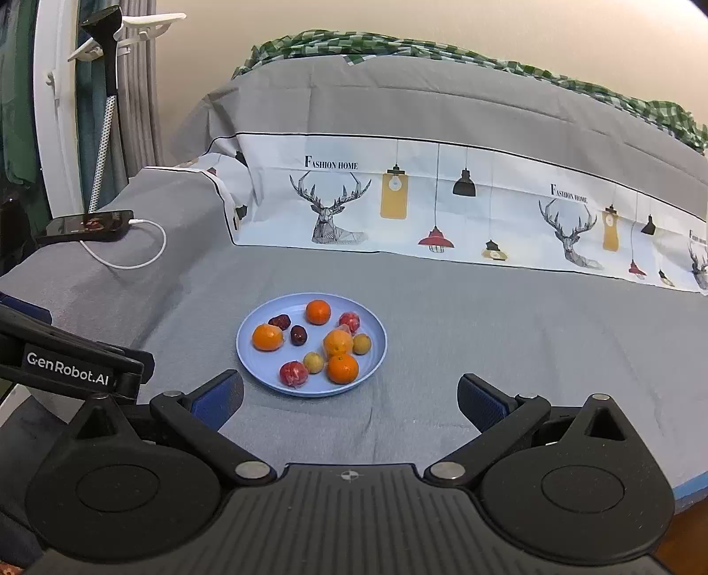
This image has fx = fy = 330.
Is the printed deer cloth seen at (455, 202) sitting left or right of the black phone in the photo?

right

Does the orange seen at (343, 368) measure narrower than 1.7 cm? True or false?

false

Keeping the black phone where it is, which way must the yellow-green round fruit seen at (313, 360) be moved to reach it, right or left?

left

In image coordinates, must the printed deer cloth seen at (455, 202) move up or down to reach the orange seen at (343, 368)?

down

the spot where the black phone seen at (99, 226) is: what camera-relative move (left/right, up/down, forward/back) gets the orange seen at (343, 368) there?

left 34.6 cm, then up 18.3 cm, then back 2.5 cm

The orange seen at (343, 368) is the goal; which way does the printed deer cloth seen at (455, 202) move relative to the camera: farther or closer?

closer

